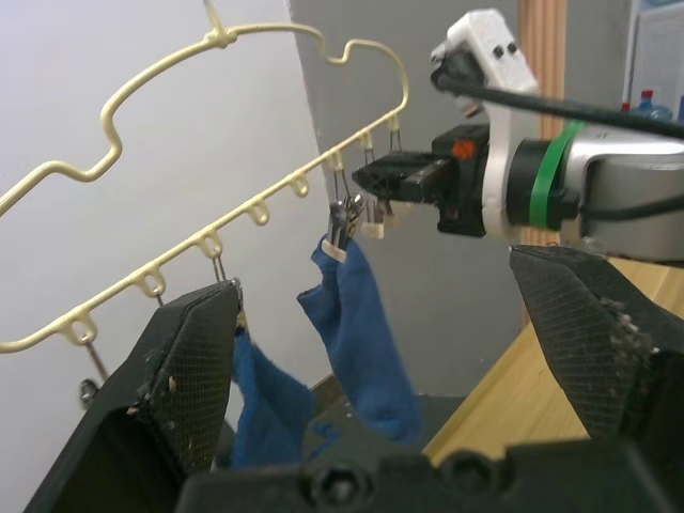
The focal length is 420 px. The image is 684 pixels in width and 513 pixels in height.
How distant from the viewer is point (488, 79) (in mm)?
191

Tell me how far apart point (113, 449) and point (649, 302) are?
3.39 inches

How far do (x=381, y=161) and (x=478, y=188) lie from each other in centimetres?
5.6

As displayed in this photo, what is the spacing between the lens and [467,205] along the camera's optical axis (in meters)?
0.219

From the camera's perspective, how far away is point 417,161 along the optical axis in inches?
8.87

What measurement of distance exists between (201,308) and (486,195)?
0.159 meters

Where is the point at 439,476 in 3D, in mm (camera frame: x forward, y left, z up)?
(54, -12, -28)

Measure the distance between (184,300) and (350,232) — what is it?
0.550ft

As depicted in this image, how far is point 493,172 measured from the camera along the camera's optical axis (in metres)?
0.199

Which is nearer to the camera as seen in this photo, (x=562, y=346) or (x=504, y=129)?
(x=562, y=346)

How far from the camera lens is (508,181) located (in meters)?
0.198

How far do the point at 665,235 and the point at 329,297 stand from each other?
18.2cm

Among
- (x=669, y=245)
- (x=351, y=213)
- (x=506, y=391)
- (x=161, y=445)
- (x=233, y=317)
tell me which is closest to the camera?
(x=161, y=445)

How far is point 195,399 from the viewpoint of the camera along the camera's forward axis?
2.88 inches

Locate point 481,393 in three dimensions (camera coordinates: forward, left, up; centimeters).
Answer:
(39.6, -13.0, -13.1)

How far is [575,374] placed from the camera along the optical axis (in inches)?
3.08

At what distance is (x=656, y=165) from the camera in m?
0.161

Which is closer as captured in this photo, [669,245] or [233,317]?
[233,317]

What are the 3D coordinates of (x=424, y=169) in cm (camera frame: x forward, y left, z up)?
(21.5, -4.1, 4.4)

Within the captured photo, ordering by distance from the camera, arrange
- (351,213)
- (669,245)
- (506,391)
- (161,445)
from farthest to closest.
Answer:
(506,391), (351,213), (669,245), (161,445)

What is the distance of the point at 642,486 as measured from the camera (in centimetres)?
4.8

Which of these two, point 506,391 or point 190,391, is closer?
point 190,391

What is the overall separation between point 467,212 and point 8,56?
0.808 meters
